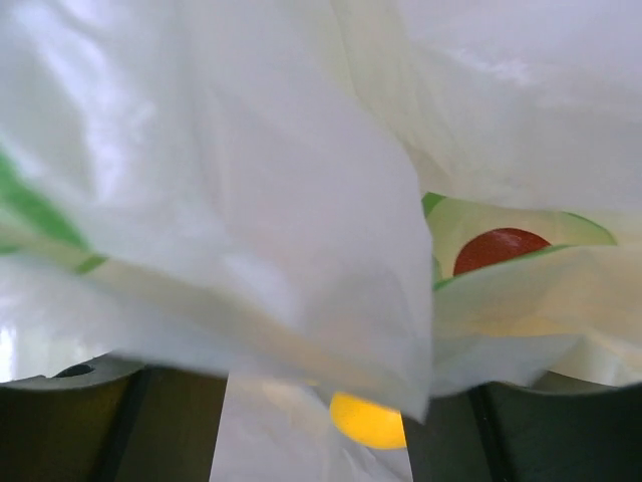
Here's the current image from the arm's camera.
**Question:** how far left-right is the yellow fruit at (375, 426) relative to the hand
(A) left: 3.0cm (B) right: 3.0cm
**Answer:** (B)

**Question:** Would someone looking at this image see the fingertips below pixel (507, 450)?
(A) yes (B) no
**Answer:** (B)

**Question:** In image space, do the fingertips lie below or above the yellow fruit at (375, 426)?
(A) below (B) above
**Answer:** (B)

